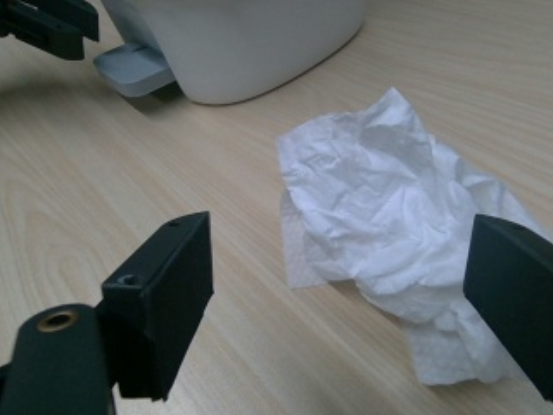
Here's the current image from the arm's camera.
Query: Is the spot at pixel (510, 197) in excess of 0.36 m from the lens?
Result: No
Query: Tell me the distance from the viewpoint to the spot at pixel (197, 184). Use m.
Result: About 0.220 m
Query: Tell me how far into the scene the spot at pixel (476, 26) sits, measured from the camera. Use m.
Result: About 0.274 m
